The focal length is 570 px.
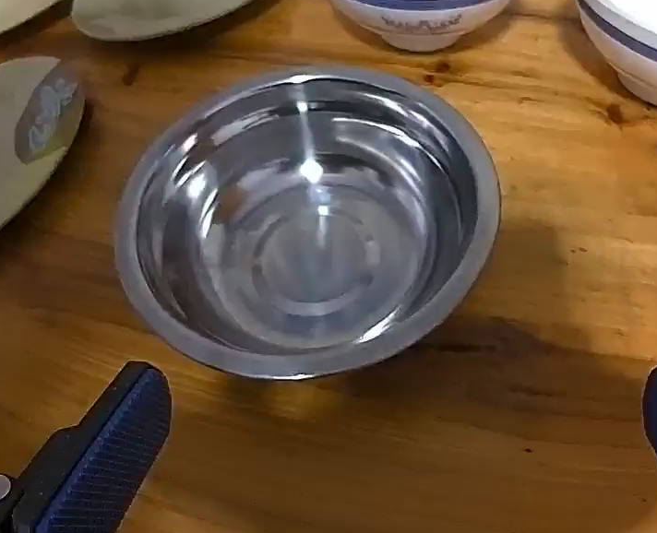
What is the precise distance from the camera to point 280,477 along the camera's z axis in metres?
0.173

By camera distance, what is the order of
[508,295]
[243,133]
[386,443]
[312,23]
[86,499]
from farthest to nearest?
[312,23] → [243,133] → [508,295] → [386,443] → [86,499]

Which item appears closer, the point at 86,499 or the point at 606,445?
the point at 86,499

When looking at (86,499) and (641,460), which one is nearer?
(86,499)

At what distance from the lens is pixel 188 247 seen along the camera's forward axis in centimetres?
20.3

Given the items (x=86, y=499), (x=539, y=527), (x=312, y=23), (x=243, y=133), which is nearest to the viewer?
(x=86, y=499)

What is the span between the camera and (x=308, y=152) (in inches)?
8.95

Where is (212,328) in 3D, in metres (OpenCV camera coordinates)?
(-0.038, 0.020, 0.181)

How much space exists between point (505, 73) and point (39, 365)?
0.832 ft

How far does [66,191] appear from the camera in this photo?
0.836ft

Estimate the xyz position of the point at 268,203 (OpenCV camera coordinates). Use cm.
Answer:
(-2.4, -2.5, 22.4)

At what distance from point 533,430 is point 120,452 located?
131 millimetres

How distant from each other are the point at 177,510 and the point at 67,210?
0.488 feet

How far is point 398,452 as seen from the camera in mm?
173

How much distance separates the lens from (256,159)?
0.736 feet

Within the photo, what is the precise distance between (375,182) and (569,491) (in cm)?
13.6

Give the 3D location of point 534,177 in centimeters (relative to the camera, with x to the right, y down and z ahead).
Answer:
(8.6, -3.7, 22.4)

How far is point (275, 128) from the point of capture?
0.728 ft

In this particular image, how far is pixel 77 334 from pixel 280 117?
4.71 inches

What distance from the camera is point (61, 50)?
1.068 ft

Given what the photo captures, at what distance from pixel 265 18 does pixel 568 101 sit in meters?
0.180

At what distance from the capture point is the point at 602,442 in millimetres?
163

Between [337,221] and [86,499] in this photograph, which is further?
[337,221]
